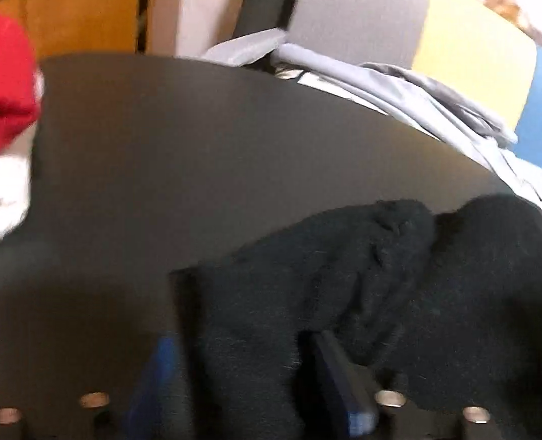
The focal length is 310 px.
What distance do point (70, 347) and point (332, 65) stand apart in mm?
816

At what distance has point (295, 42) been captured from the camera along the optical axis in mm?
869

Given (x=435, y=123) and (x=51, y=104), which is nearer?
(x=51, y=104)

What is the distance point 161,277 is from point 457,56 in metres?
1.016

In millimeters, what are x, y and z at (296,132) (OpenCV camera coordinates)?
(28, -91, 316)

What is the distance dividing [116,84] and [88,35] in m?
0.548

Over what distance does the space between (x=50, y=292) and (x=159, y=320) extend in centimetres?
6.6

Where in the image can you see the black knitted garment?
(414, 285)

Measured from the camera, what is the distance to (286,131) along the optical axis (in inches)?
12.25

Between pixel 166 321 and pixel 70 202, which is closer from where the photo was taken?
pixel 166 321

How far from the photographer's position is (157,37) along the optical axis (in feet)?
3.040

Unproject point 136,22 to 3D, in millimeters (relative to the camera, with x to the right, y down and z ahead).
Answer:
(-396, -636, 767)

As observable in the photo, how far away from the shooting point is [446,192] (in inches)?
12.17

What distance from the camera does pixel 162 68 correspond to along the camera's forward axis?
0.403 metres

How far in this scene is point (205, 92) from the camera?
1.155 ft

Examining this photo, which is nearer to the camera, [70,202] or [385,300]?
[385,300]

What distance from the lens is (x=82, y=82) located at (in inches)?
13.43

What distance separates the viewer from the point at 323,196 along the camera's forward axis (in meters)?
0.244
